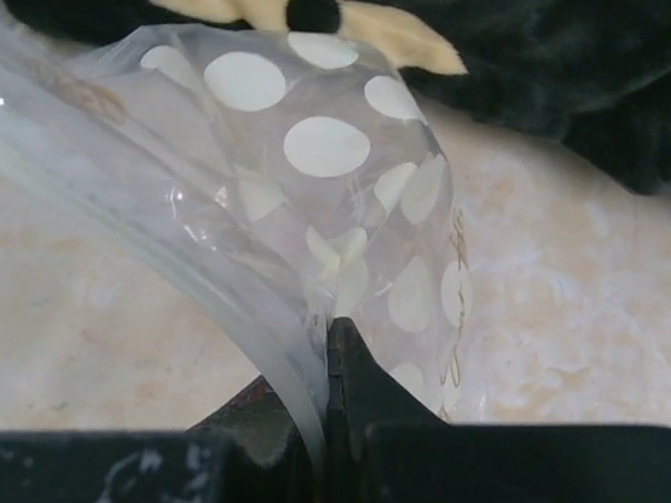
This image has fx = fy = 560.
The z-distance from the camera to the surface at (644, 47) is 0.262 m.
The surface at (22, 297) is at a depth of 0.284 m.
The z-distance from the camera to the surface at (597, 225) is 0.366 m.
The z-distance from the camera to the surface at (556, 123) is 0.312 m.
From the surface at (170, 418) to the surface at (660, 322) it is 0.308 m.
The distance of the surface at (597, 225) from the surface at (489, 304) is about 0.099 m.
The camera sees the surface at (489, 304) at a depth of 0.336 m.
